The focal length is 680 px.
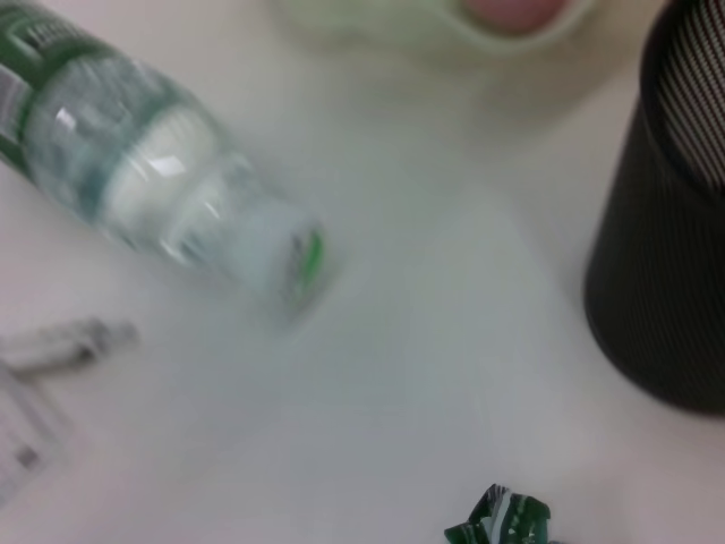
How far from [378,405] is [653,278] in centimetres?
10.1

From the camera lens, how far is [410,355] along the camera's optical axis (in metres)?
0.24

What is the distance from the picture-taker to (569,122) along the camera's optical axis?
0.27 meters

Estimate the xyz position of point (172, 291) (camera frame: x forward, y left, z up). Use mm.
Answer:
(263, 75, -7)

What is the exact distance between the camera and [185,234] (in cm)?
22.6

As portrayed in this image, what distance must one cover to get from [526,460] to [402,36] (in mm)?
182

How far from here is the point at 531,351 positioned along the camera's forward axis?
0.23 meters

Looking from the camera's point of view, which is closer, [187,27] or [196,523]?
[196,523]

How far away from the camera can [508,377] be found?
0.757ft

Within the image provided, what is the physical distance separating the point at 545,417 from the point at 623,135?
11.4 centimetres

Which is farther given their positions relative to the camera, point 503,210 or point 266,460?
point 503,210

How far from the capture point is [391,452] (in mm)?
226

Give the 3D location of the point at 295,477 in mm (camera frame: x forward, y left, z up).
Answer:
(227, 25, -67)

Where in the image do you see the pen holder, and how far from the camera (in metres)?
(670, 227), 0.152 metres

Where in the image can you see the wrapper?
(497,521)

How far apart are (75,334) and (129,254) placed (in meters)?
0.04

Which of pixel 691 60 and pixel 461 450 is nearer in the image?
pixel 691 60

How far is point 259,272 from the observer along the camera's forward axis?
21.7 cm

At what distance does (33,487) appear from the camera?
23.7cm
